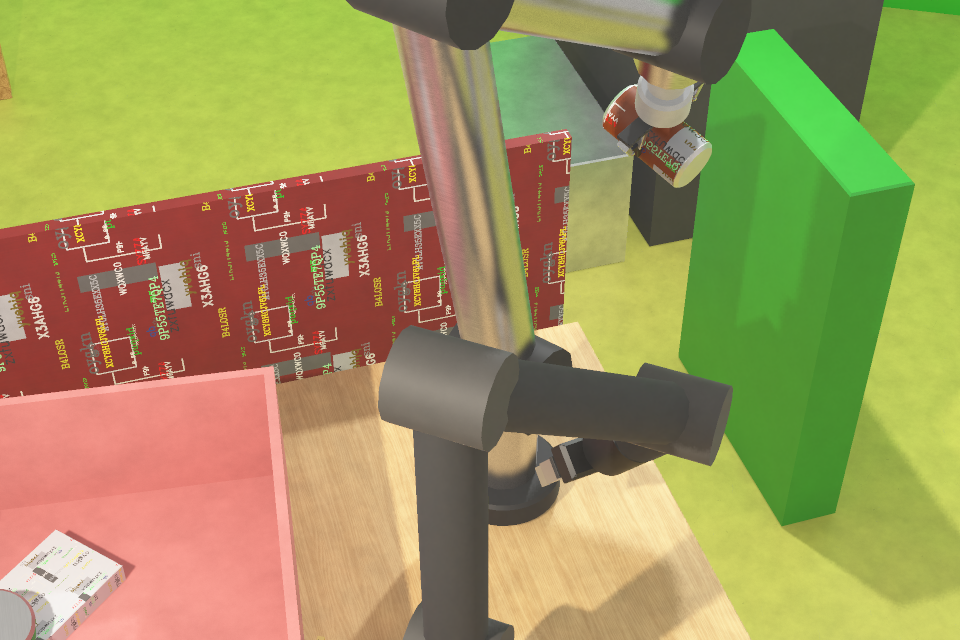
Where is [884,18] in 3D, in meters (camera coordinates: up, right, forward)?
(0.931, 1.249, 4.446)

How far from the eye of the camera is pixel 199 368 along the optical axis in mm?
1922

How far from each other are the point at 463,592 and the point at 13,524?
690mm

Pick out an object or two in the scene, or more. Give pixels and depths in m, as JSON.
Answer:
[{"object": "can", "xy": [661, 144], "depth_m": 1.666}]

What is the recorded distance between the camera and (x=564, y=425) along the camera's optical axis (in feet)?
3.942

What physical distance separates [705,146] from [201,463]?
27.54 inches

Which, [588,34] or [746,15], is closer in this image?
[588,34]

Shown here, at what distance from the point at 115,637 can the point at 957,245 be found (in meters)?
2.634

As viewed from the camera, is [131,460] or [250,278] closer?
[131,460]

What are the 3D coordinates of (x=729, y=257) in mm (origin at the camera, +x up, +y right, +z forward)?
(125, 501, 2891)

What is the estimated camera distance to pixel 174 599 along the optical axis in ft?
5.262

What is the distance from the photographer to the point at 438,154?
1302mm

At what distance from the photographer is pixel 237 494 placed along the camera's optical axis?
1.721 metres

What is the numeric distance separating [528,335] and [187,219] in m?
0.491

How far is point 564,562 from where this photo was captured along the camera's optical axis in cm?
164.6

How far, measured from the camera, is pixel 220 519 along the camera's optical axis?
5.550ft

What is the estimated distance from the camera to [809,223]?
252.3 cm

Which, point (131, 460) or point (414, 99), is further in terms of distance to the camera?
point (131, 460)
